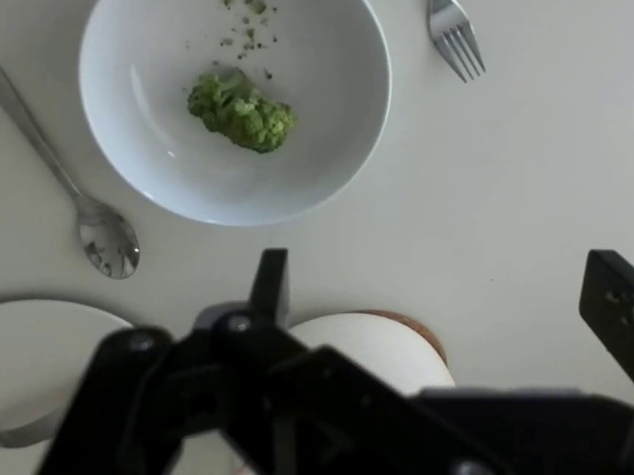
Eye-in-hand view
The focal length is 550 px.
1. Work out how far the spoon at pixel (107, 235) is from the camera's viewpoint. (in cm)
38.9 centimetres
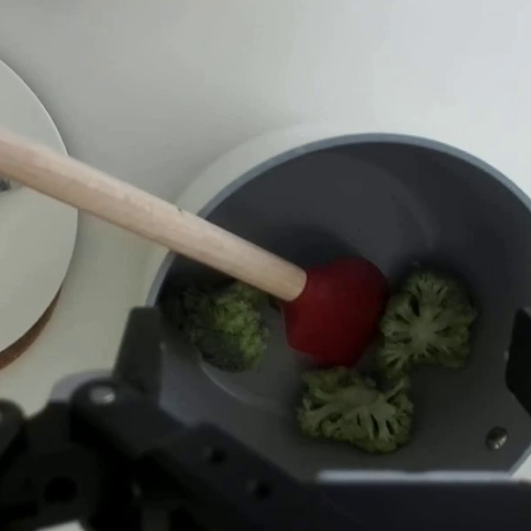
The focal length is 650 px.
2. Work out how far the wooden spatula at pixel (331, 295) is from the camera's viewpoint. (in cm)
33.7 centimetres
